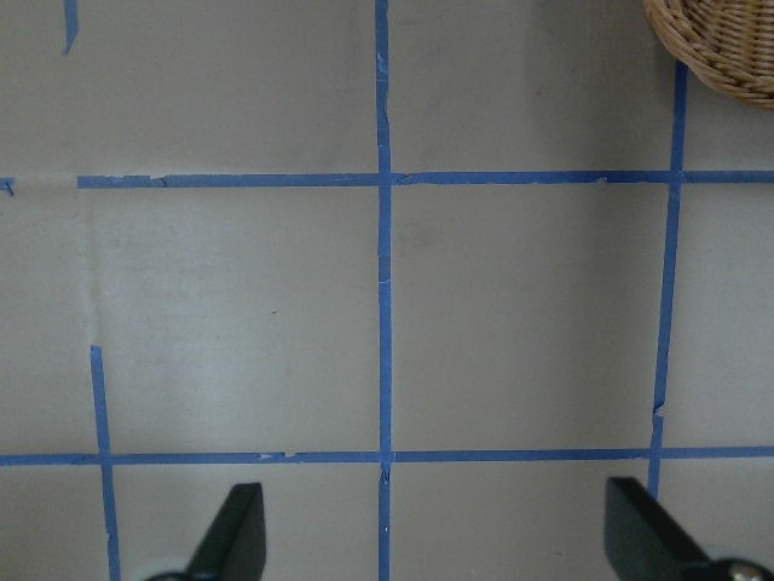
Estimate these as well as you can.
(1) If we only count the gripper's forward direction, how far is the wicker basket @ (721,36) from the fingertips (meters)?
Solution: ~0.291 m
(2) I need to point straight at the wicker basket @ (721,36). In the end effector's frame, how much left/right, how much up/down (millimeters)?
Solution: right by 244 mm, up by 229 mm
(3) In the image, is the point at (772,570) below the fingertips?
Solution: yes
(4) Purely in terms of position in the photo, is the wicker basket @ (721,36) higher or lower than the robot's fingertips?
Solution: higher
